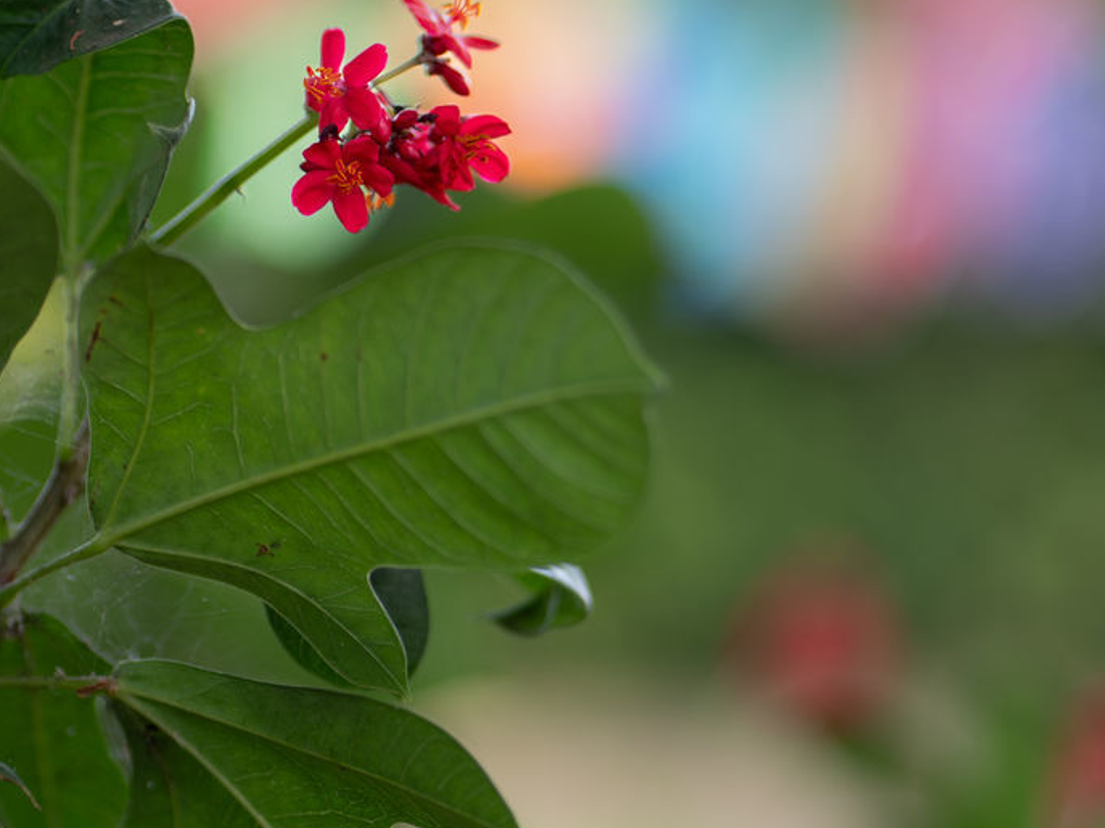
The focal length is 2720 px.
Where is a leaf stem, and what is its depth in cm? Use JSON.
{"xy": [251, 169], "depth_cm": 44.7}
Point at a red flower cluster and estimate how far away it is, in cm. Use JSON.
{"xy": [391, 131], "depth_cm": 46.2}
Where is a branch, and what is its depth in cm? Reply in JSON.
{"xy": [16, 550], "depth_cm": 44.1}
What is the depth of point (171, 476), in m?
0.418
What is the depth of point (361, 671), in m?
0.429
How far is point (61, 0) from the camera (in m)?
0.428
